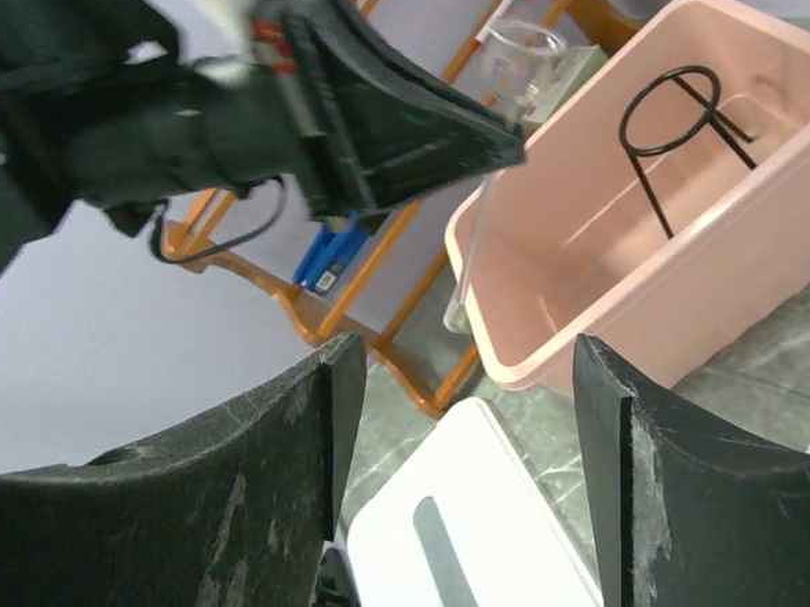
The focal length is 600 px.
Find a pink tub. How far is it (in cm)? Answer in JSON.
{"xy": [580, 266], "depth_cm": 59.1}
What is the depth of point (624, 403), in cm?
9.6
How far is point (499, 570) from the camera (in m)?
0.479
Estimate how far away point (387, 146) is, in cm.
27.4
